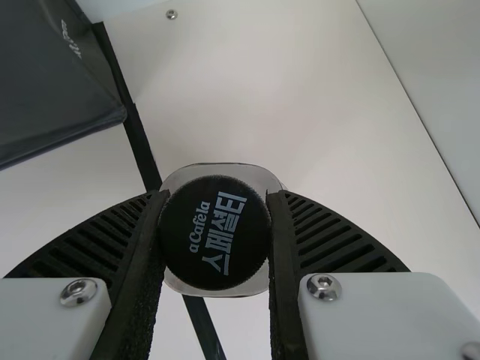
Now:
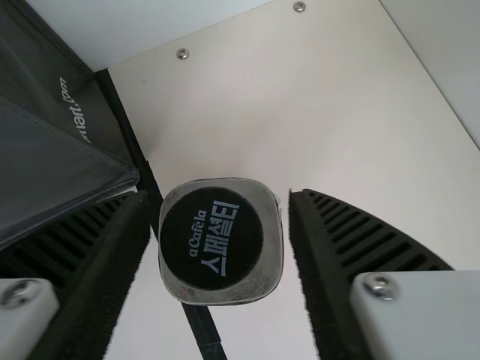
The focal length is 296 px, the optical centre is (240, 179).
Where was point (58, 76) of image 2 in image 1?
[60, 18]
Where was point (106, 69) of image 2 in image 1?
[102, 22]
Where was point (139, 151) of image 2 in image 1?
[127, 95]
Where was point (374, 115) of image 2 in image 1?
[333, 78]
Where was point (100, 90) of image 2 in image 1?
[95, 40]
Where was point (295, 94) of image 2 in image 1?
[267, 56]
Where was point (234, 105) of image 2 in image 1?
[213, 62]
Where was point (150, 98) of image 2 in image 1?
[140, 51]
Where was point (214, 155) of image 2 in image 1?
[193, 103]
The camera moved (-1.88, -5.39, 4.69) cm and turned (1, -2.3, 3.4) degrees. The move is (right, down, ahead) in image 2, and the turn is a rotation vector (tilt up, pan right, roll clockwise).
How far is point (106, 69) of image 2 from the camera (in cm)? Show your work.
Match in image 1: (102, 22)
Lens distortion: small
Corrected for the turn = (102, 22) rotated by (-1, 2.3, -3.4) degrees = (109, 39)
Parallax in y = 39 − 69 = -30 px
Pixels from centre = 39 − 179 = -140 px
Depth = (focal length × move down − pixels from centre × move ahead) ÷ parallax = (296 × (-5.39) − (-140) × 4.69) ÷ (-30) = (-1595.44 − (-656.6)) ÷ (-30) = -938.84 ÷ (-30) = 31.3 cm
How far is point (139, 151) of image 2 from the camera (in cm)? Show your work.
Match in image 1: (127, 95)
Lens distortion: small
Corrected for the turn = (127, 95) rotated by (-1, 2.3, -3.4) degrees = (136, 108)
Parallax in y = 108 − 151 = -43 px
Pixels from centre = 108 − 179 = -71 px
Depth = (focal length × move down − pixels from centre × move ahead) ÷ parallax = (296 × (-5.39) − (-71) × 4.69) ÷ (-43) = (-1595.44 − (-332.99)) ÷ (-43) = -1262.45 ÷ (-43) = 29.4 cm
